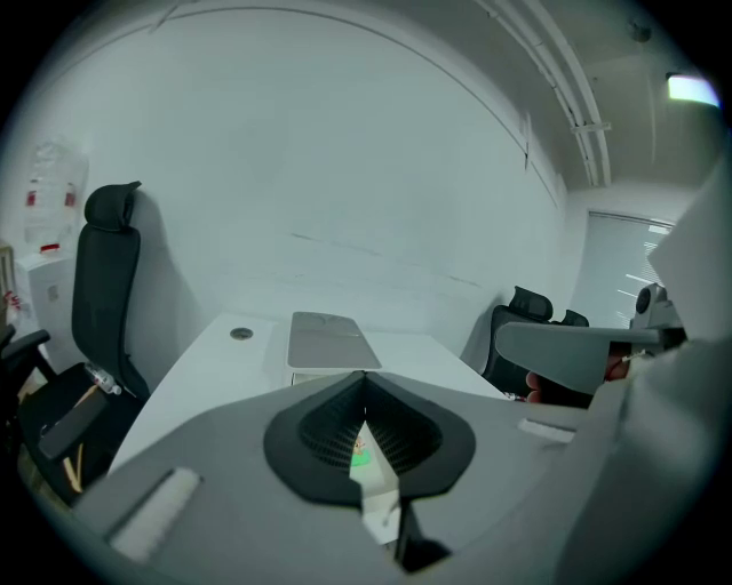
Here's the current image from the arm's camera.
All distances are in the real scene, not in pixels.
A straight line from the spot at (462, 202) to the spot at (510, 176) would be 555 millimeters long.
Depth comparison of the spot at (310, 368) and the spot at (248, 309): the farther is the spot at (248, 309).
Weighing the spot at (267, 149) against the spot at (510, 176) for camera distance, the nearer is the spot at (267, 149).
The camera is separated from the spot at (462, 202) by 705 millimeters.
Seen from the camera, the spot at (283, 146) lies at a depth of 426 millimeters.
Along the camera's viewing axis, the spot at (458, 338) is 959 millimeters out.
